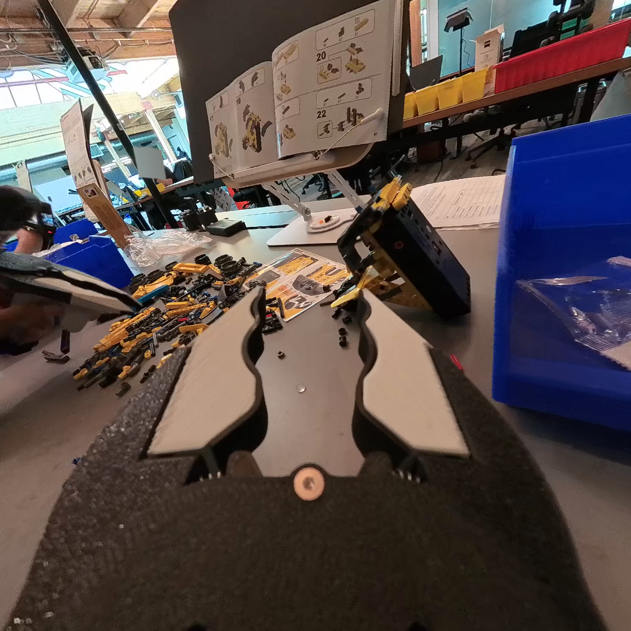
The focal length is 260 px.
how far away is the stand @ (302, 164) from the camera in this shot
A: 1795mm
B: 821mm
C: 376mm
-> C
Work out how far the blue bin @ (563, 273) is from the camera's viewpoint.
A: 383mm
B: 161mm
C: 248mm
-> C
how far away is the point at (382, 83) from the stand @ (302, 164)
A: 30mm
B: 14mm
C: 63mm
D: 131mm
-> D
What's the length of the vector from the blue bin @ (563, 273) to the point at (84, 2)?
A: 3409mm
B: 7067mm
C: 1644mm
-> B
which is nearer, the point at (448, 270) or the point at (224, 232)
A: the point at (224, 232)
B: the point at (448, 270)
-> B
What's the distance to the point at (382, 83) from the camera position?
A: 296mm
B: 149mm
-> A
